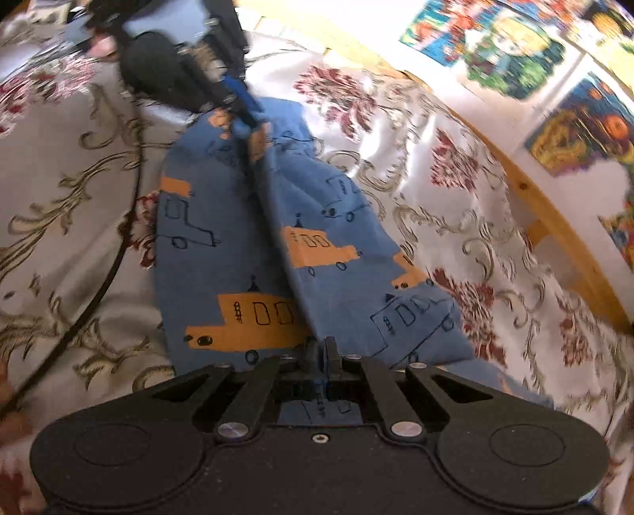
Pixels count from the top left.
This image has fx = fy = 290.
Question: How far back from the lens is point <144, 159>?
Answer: Close to 19.3 cm.

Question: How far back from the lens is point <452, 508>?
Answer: Close to 3.4 cm.

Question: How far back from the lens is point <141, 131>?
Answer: Close to 20.3 cm.

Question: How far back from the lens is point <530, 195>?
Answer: Close to 58.8 cm.

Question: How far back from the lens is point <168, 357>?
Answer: Close to 12.5 cm.

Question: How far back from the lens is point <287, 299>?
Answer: Close to 18.7 cm.

